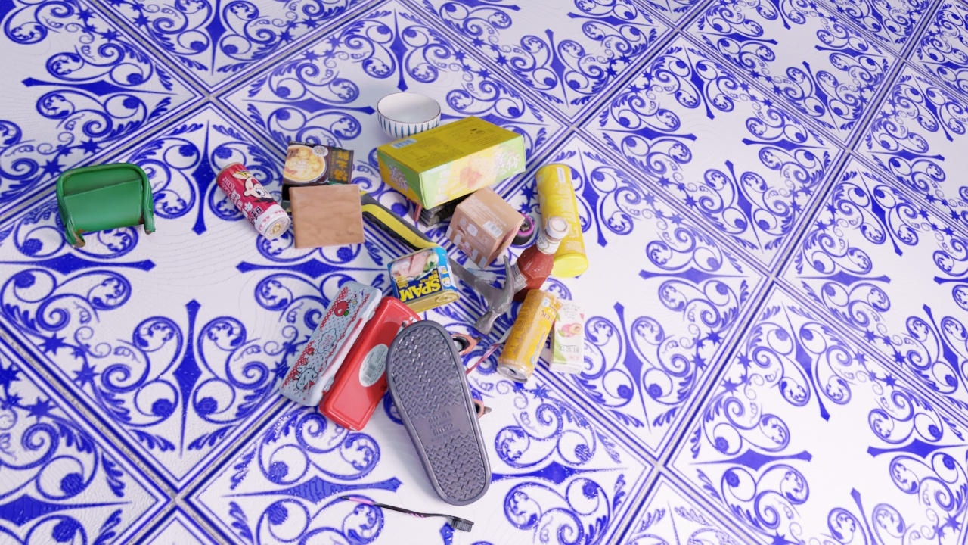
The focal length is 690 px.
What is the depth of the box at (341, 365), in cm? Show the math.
Endpoints: (392, 296), (323, 414)
Physical span ≈ 20.0 cm
Span in the image = √((392 − 323)² + (414 − 296)²) = 137 px
Distance from the camera = focal length × physical span / span in the image = 690 × 20.0 / 137 = 100.7 cm
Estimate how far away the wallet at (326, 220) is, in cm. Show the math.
Endpoints: (291, 216), (362, 216)
Physical span ≈ 11.5 cm
Span in the image = 362 − 291 = 71 px
Distance from the camera = focal length × physical span / span in the image = 690 × 11.5 / 71 = 111.8 cm
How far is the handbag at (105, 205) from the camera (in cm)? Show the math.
Endpoints: (58, 211), (151, 192)
Physical span ≈ 14.4 cm
Span in the image = √((151 − 58)² + (211 − 192)²) = 95 px
Distance from the camera = focal length × physical span / span in the image = 690 × 14.4 / 95 = 104.6 cm
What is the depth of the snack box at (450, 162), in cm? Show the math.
Endpoints: (385, 183), (522, 137)
Physical span ≈ 24.9 cm
Span in the image = √((522 − 385)² + (183 − 137)²) = 145 px
Distance from the camera = focal length × physical span / span in the image = 690 × 24.9 / 145 = 118.5 cm
